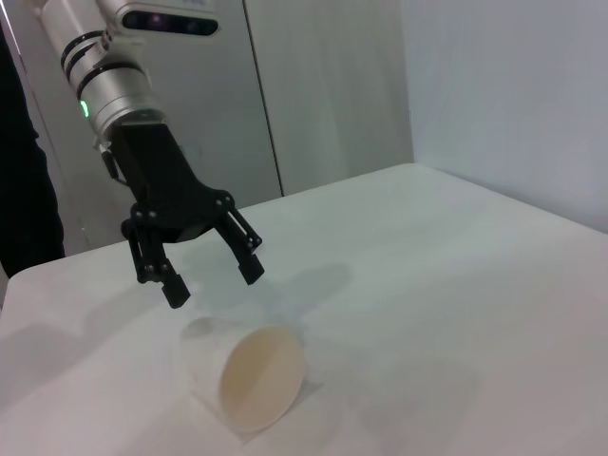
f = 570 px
How far is the surface at (372,33) from me, looking through this camera? No need to be exact.
Answer:
The camera is 120 cm from the surface at (372,33).
The surface at (569,149) vs the surface at (220,441): how much deeper into the scene is the first? No need to be exact.
Answer:
I'd say 22 cm.
Which has the larger distance to the camera, the surface at (296,277) or the surface at (306,153)?
Answer:
The surface at (306,153), it's more distant.
checking depth order, the surface at (313,247) or the surface at (284,17) nearer the camera?
Answer:
It looks like the surface at (313,247) is nearer.
